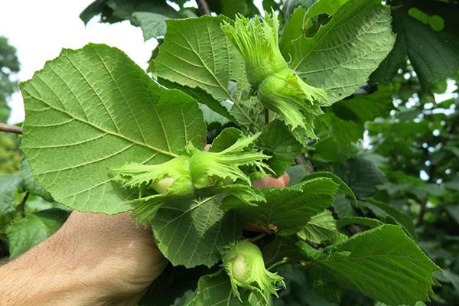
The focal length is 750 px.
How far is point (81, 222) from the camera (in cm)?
56.5
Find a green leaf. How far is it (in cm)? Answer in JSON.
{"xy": [100, 125], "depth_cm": 50.1}
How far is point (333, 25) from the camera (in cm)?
51.8
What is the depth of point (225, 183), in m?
0.466
